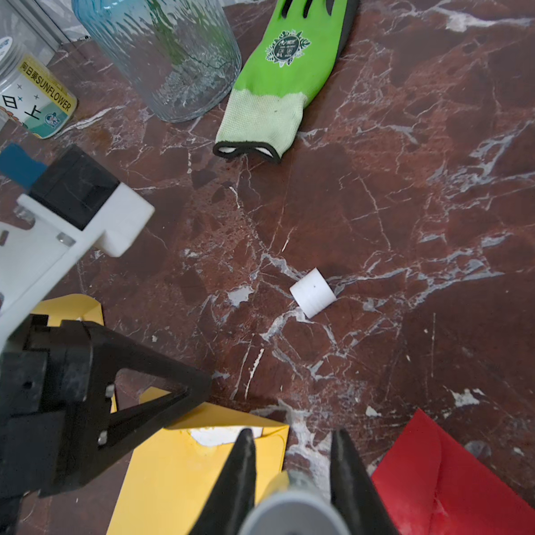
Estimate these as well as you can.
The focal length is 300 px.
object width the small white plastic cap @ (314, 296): 2.2 centimeters.
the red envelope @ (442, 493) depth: 14.8 centimeters.
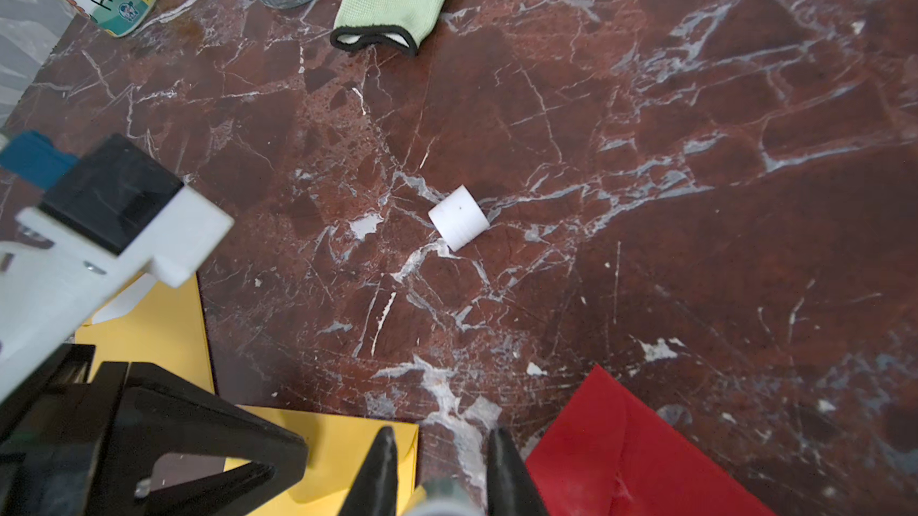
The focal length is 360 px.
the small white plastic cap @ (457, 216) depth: 17.3 centimeters.
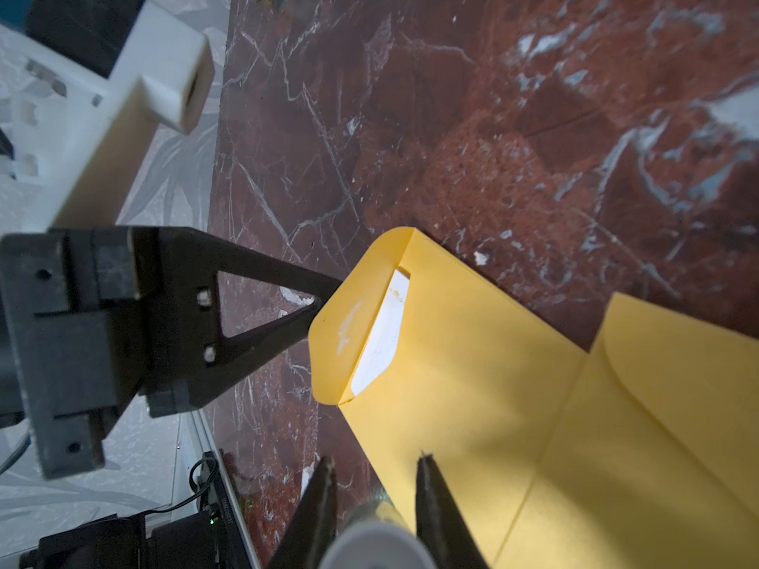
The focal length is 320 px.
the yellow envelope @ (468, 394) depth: 12.4 centimeters.
